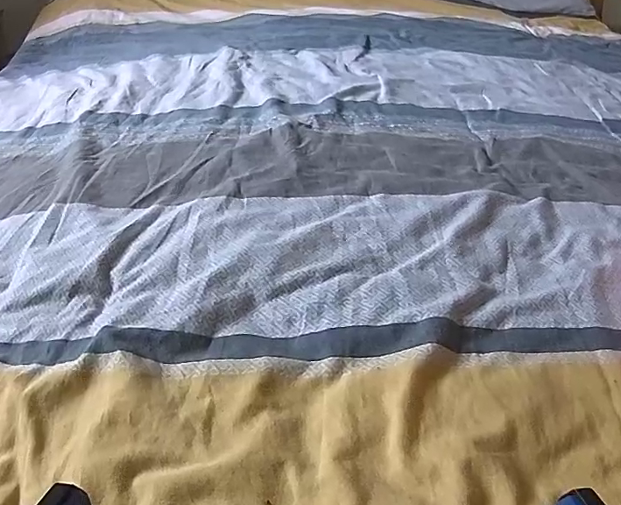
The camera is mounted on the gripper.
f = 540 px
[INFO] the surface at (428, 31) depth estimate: 43.7 in
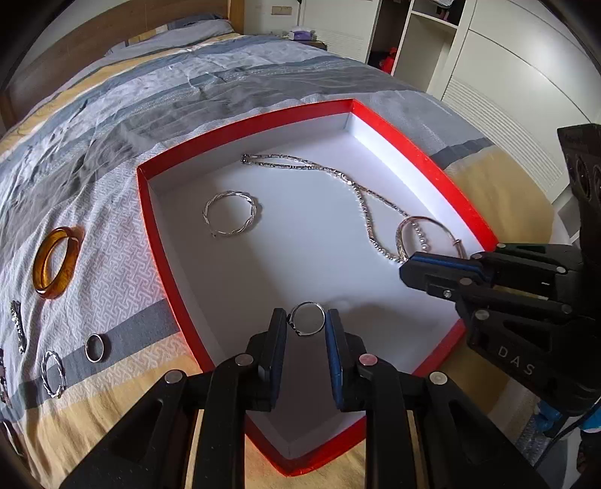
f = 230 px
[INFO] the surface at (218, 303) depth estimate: 5.0 in
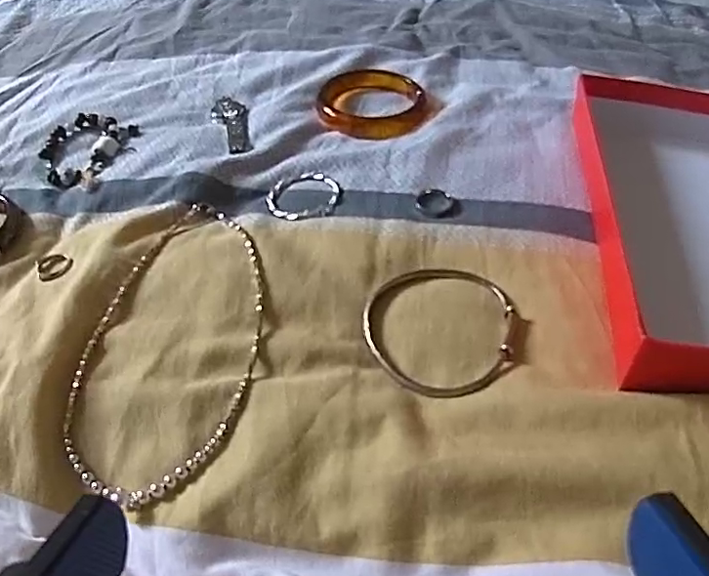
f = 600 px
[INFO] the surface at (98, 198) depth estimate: 13.2 in
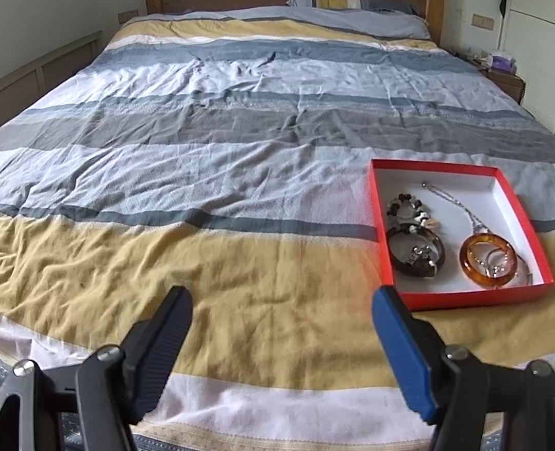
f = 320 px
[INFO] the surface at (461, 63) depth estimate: 38.5 in
